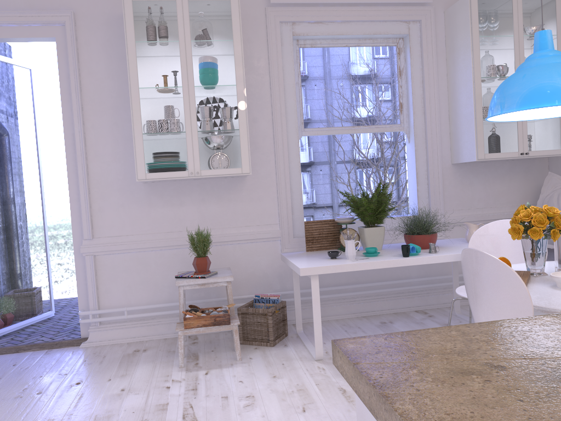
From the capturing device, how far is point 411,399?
631 millimetres

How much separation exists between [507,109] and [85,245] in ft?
10.0

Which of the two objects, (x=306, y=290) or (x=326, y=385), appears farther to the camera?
(x=306, y=290)

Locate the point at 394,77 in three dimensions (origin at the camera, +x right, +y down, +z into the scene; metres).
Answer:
(1.00, -1.18, 4.29)

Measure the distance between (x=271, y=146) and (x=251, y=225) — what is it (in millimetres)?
668

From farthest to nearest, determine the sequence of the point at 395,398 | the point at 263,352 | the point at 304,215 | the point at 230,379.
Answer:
the point at 304,215, the point at 263,352, the point at 230,379, the point at 395,398

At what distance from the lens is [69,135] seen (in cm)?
377

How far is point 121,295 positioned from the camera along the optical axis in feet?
12.6

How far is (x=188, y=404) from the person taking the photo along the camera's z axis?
2.60 meters

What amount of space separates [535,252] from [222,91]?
2.29 metres

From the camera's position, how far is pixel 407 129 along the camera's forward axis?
14.1ft

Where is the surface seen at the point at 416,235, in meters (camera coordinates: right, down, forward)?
(0.96, 0.18, 3.45)

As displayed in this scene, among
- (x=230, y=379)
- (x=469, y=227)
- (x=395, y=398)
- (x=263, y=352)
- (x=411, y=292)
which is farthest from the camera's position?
(x=411, y=292)

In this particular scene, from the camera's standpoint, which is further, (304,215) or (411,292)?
(304,215)

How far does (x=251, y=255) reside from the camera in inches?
157

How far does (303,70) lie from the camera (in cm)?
415

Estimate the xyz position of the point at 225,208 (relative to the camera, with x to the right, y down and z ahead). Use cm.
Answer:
(-45, -2, 394)

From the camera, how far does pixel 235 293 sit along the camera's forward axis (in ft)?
13.0

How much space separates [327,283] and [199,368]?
1.40 meters

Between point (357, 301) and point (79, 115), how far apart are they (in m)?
2.69

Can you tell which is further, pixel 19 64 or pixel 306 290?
pixel 19 64

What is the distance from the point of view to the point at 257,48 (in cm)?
394

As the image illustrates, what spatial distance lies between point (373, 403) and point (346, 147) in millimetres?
7028
